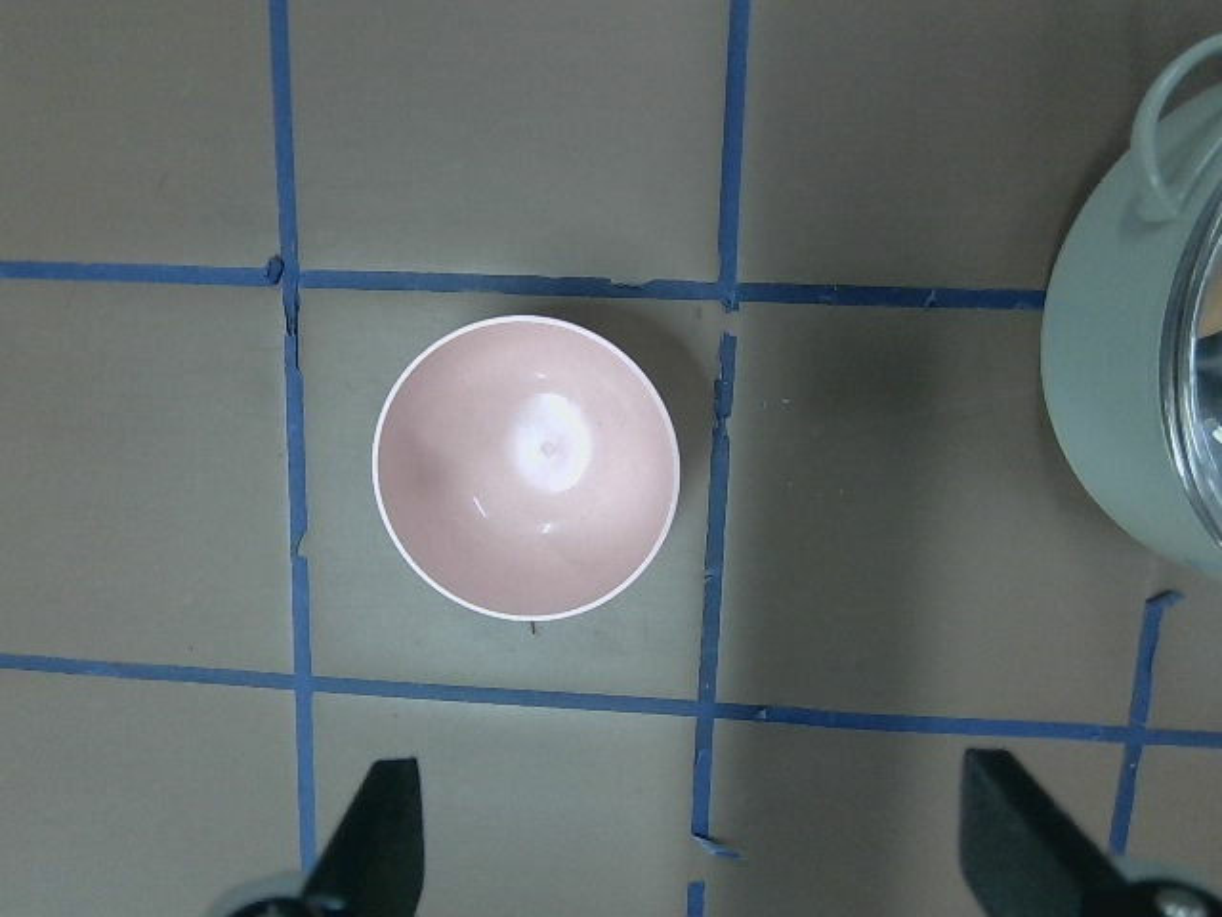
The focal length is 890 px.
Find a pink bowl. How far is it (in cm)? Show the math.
Location: (527, 449)
Edge pixels: (373, 468), (678, 468)
Size in the image = 678 − 373 = 305 px
Physical size ≈ 14.9 cm
Depth = focal length × physical size / size in the image = 890 × 14.9 / 305 = 43.5 cm
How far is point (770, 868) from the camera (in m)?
0.529
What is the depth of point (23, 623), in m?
0.538
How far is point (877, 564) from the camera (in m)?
0.489
